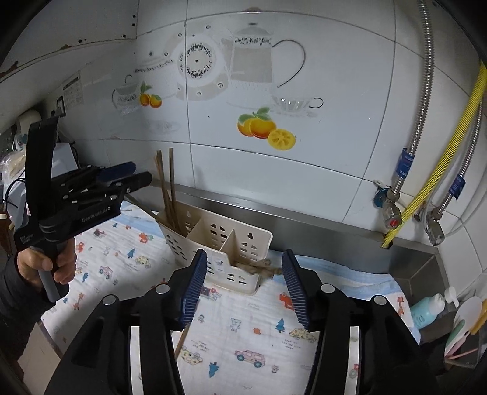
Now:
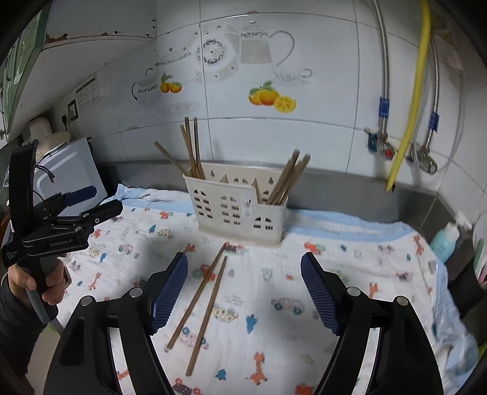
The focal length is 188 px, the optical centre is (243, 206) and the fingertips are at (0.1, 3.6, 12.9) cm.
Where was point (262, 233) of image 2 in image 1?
[236, 284]
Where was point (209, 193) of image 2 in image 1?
[182, 243]
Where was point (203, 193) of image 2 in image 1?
[175, 240]
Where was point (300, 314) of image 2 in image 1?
[260, 368]
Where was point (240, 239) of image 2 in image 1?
[214, 283]
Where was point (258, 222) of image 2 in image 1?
[231, 276]
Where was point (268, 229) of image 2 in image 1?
[242, 283]
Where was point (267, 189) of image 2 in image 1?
[245, 241]
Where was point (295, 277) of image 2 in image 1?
[262, 332]
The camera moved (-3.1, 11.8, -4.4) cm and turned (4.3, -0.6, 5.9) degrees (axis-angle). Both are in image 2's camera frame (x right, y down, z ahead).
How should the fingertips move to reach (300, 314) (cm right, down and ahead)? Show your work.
Match in image 1: (260, 368)
Lens distortion: too large to triangulate
Depth by eye ~ 25.6 cm
Right of the camera ~ 9.3 cm
Down from the camera ~ 17.5 cm
Offset = (right, down, depth) - fingertips = (9.3, 17.5, 25.6) - (0.1, 3.6, 12.9) = (9.2, 13.9, 12.7) cm
Would the fingertips close on that exact spot? no
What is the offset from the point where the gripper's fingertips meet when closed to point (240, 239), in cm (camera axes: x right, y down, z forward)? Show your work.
Match in image 1: (214, 283)
Lens distortion: too large to triangulate
Depth by eye ~ 38.8 cm
Right of the camera = (x - centre x) * depth / focal length = (240 - 243) * 38.8 / 188 = -0.6 cm
Down from the camera = (y - centre y) * depth / focal length = (239 - 206) * 38.8 / 188 = 6.8 cm
Offset = (right, down, depth) - fingertips = (-0.6, 6.8, 38.8) - (0.1, 3.6, 12.9) = (-0.7, 3.2, 25.9) cm
Would the fingertips close on that exact spot? no
